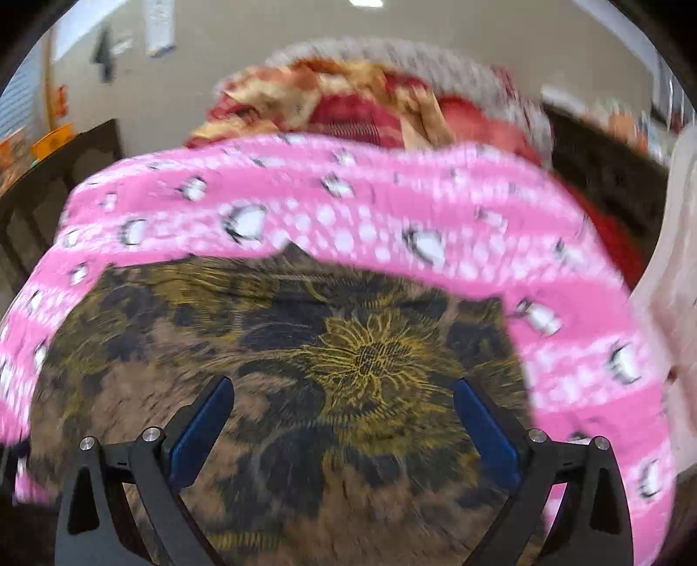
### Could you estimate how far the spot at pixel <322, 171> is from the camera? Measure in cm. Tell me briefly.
The distance from the camera to the spot at pixel <322, 171> is 31.1 cm.

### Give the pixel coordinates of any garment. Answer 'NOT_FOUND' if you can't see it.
<348, 361>

